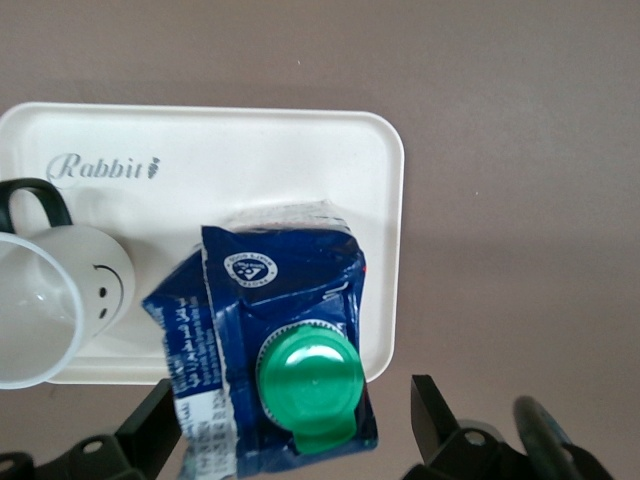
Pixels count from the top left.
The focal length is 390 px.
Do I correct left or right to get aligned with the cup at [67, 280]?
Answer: left
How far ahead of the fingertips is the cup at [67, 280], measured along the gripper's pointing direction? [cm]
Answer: 6.5
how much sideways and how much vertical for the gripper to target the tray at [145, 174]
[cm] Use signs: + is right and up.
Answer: (-12.5, 9.5)
